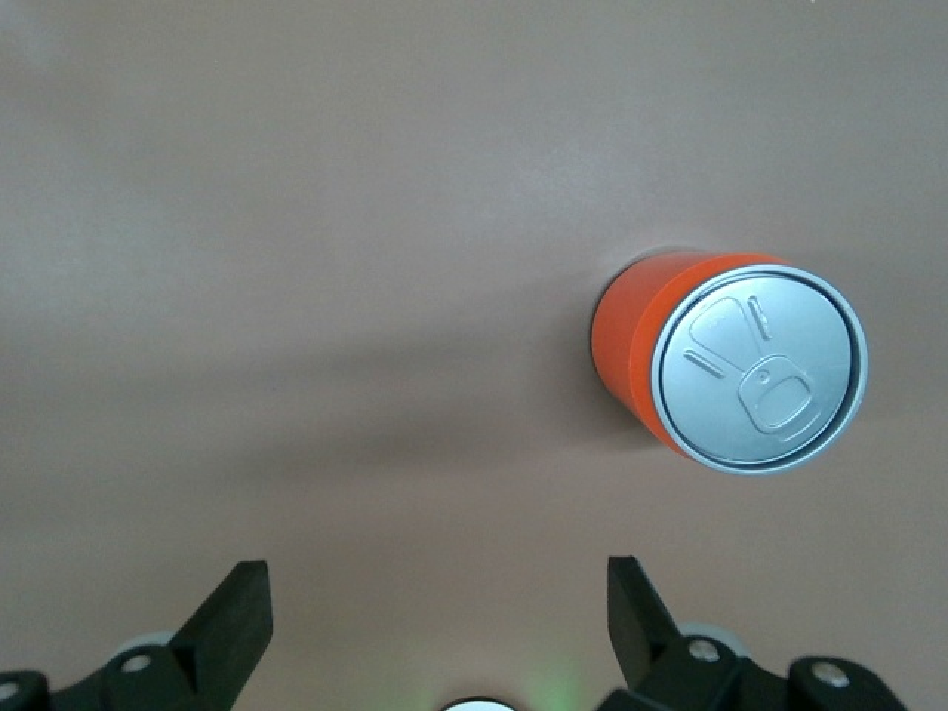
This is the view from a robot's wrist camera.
[INFO] fingertips to the large orange can seen at <729, 379>: 34.2 cm
